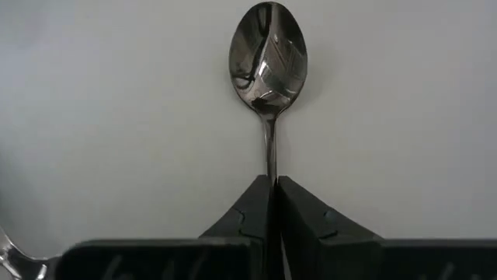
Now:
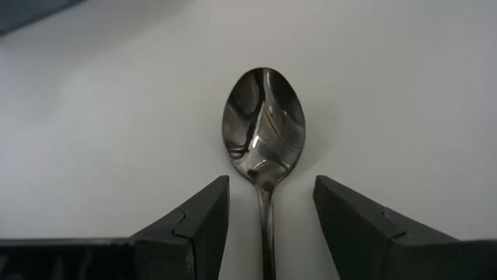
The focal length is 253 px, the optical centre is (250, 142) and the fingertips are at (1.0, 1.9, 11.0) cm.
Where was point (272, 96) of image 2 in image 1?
[278, 25]
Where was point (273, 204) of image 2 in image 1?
[276, 134]
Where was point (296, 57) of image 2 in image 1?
out of view
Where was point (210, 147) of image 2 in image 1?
[214, 76]
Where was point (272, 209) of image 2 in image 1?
[275, 138]
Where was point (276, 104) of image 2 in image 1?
[281, 33]
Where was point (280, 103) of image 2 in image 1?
[285, 33]
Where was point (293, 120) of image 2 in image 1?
[298, 50]
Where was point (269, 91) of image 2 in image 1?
[275, 21]
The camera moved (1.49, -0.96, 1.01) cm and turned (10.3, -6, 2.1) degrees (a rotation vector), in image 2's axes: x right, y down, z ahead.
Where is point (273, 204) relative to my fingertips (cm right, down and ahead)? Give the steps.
Match in image 1: (276, 134)
Lens distortion: small
Corrected for the turn = (276, 134) rotated by (-10.3, 6, -2.1) degrees = (304, 179)
Disparity in x = 304 − 273 = 31 px
Pixels from centre = 304 − 250 = 54 px
Depth = (focal length × move right − pixels from centre × move ahead) / disparity = (253 × 1.49 − 54 × 1.01) / 31 = (376.97 − 54.54) / 31 = 322.43 / 31 = 10.4 cm
Right of the camera = (x − centre x) × depth / focal length = (273 − 250) × 10.4 / 253 = 0.9 cm
Down from the camera = (y − centre y) × depth / focal length = (204 − 142) × 10.4 / 253 = 2.5 cm
From the fingertips = (right, down, depth) − fingertips = (0.9, 2.5, 10.4) − (1.0, 1.9, 11.0) = (-0.1, 0.6, -0.6) cm
Would the fingertips close on that exact spot? yes
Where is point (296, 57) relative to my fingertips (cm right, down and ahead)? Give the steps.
Match in image 1: out of view, so can't triangulate
Depth ≈ 15.2 cm
Right of the camera = (x − centre x) × depth / focal length = (296 − 250) × 15.2 / 253 = 2.8 cm
Down from the camera = (y − centre y) × depth / focal length = (57 − 142) × 15.2 / 253 = -5.1 cm
From the fingertips = (right, down, depth) − fingertips = (2.8, -5.1, 15.2) − (1.0, 1.9, 11.0) = (1.8, -7.0, 4.2) cm
Would the fingertips close on that exact spot? no
